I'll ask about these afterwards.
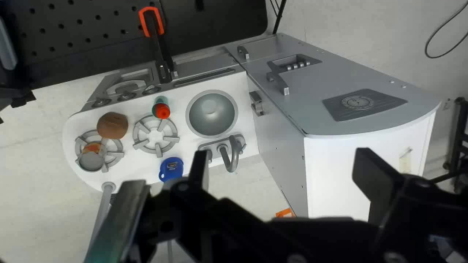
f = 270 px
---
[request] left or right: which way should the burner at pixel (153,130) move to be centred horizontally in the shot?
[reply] right
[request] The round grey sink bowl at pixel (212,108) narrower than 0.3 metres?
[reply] Yes.
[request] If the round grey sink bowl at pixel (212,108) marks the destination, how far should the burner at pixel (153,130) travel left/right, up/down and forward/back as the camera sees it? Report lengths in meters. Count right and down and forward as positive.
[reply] 0.169, -0.071, 0.063
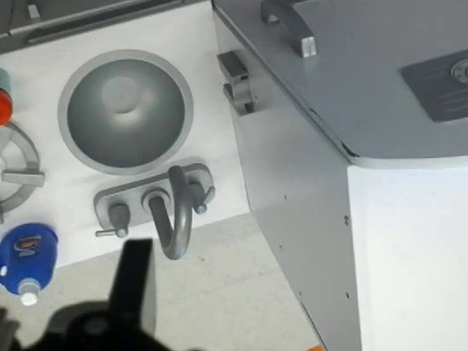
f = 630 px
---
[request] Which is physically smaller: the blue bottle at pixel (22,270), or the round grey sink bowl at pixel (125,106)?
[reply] blue bottle
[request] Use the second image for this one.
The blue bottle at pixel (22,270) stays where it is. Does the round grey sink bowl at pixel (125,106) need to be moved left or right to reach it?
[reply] left
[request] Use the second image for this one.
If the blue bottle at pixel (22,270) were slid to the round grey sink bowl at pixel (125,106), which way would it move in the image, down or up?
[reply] up
